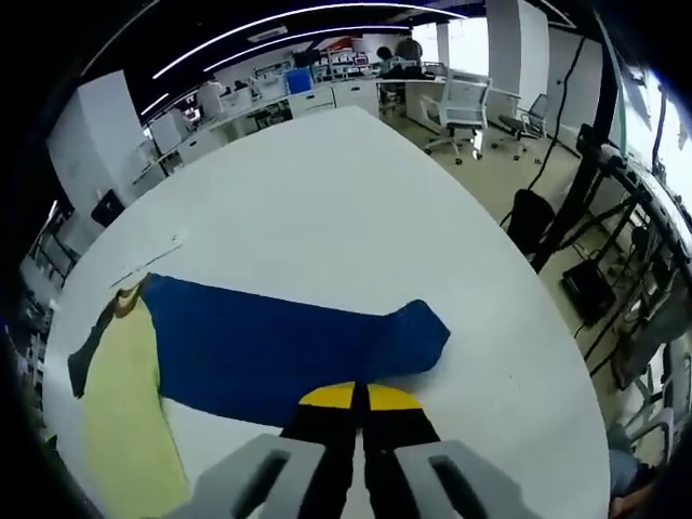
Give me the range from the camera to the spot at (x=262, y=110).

That's 301.2 centimeters.

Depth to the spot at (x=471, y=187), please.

Its depth is about 152.2 centimeters.

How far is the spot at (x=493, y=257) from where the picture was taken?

21.6 centimeters.

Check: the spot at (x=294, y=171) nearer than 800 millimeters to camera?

Yes

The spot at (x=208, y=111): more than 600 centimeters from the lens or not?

No

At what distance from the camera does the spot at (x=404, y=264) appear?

The depth is 22.6 centimeters.

